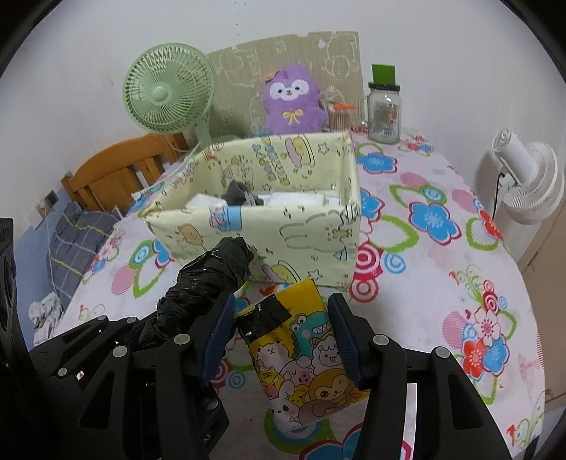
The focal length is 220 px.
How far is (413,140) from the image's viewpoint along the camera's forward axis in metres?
0.425

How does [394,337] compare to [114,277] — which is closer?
[394,337]

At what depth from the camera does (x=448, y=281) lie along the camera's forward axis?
18.0cm

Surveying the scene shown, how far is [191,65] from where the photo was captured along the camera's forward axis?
29.0cm

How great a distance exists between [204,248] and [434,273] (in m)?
0.237

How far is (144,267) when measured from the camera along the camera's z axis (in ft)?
0.912

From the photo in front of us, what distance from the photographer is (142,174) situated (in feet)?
2.407

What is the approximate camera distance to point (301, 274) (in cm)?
19.6

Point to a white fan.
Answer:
[527, 180]

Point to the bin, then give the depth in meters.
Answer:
(283, 226), 0.154 meters

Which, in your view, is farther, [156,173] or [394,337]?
[156,173]

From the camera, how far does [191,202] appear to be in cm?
21.6

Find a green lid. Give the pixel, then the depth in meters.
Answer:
(383,75), 0.313 meters

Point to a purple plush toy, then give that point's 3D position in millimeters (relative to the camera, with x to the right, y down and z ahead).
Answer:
(294, 103), at (28, -308, 411)

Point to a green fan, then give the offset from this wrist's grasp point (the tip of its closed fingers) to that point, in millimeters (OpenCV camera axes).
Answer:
(170,92), offset (-220, -332, 184)

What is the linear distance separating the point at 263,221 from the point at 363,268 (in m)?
0.124

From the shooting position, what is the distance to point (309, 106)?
1.368ft

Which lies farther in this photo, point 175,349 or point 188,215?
point 188,215

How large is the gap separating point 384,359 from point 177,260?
0.769 ft

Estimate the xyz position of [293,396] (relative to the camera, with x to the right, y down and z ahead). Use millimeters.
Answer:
(6, 73, 85)

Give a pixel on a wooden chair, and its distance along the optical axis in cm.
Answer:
(117,173), 70.4 cm

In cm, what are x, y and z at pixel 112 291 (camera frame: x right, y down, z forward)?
(-25.9, 7.5, 25.5)

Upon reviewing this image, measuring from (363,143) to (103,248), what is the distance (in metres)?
0.609
